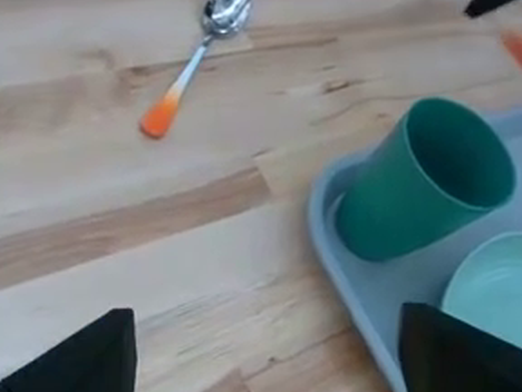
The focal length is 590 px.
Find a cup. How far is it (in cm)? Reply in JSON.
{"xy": [406, 178], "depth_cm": 33.0}
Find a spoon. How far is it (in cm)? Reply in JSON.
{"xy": [229, 4], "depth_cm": 46.7}
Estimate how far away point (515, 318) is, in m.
0.431
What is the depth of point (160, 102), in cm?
41.7
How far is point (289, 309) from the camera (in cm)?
37.8
